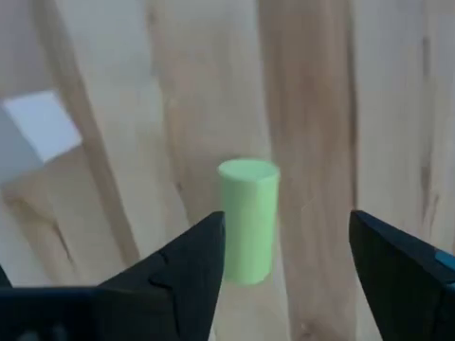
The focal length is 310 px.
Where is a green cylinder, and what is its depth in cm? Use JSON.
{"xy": [248, 174], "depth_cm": 14.7}
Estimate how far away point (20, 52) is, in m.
0.144
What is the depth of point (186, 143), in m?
0.158
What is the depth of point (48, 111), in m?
0.153
